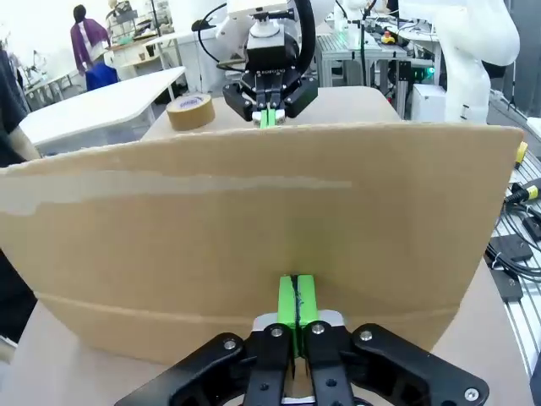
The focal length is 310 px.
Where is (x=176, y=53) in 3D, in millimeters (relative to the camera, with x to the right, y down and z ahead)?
(-1047, -1728, 3070)

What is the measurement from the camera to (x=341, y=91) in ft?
2.456

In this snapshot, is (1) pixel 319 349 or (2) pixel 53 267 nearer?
(1) pixel 319 349

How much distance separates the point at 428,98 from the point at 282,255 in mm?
1974

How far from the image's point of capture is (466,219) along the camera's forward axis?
0.384 feet

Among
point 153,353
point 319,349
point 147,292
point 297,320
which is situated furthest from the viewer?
point 153,353

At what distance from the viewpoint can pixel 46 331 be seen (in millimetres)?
299

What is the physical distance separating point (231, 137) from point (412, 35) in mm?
2331

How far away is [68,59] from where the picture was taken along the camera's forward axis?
3.880 metres

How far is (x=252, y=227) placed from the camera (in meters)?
0.131

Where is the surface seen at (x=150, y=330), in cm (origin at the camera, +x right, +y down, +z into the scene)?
(-8.9, 9.4, 20.8)

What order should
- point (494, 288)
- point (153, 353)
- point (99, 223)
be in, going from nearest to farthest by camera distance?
point (99, 223) < point (153, 353) < point (494, 288)

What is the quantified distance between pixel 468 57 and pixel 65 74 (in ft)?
17.948

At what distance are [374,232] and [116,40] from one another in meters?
5.054

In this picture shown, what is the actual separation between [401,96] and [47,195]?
2380 mm

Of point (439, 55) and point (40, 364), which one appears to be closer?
point (40, 364)

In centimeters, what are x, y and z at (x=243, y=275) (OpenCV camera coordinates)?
(-1.3, 3.4, 15.0)

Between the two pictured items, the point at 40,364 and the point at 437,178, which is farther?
the point at 40,364

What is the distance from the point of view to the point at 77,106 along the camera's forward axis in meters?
1.177

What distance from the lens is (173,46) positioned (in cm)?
301.8

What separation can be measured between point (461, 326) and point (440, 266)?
0.189 m

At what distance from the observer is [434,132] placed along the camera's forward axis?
0.097m

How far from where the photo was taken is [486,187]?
106 millimetres
